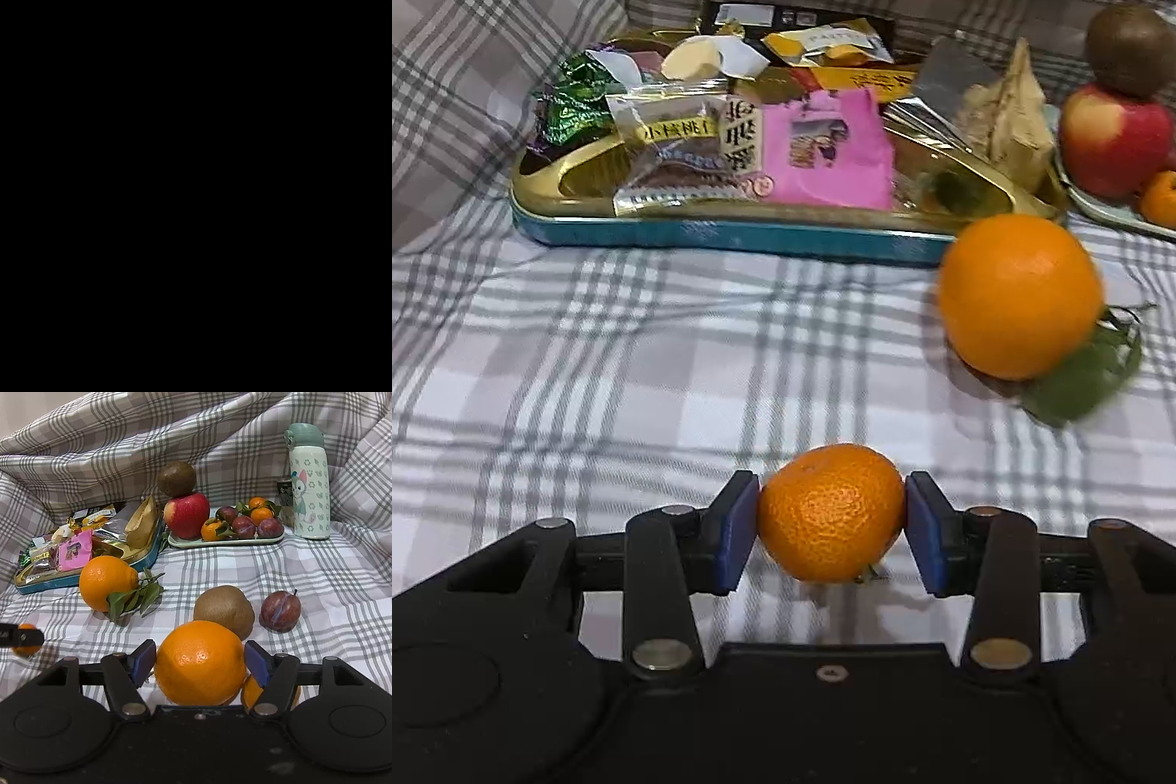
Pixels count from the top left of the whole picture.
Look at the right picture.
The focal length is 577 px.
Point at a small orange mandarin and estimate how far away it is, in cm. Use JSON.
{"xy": [829, 510], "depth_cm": 12.7}
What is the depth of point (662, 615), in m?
0.068
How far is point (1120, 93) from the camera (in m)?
0.288
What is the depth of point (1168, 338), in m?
0.268
